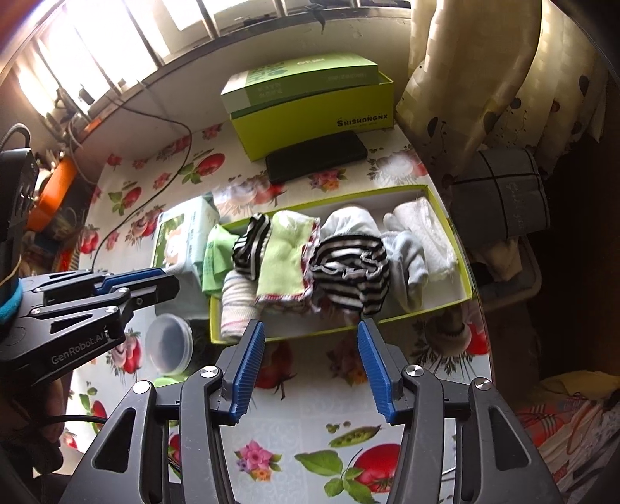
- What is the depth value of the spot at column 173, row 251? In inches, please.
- 10.2 inches.
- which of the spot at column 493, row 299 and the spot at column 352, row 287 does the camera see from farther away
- The spot at column 493, row 299.
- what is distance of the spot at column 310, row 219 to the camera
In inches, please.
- 10.6 inches.
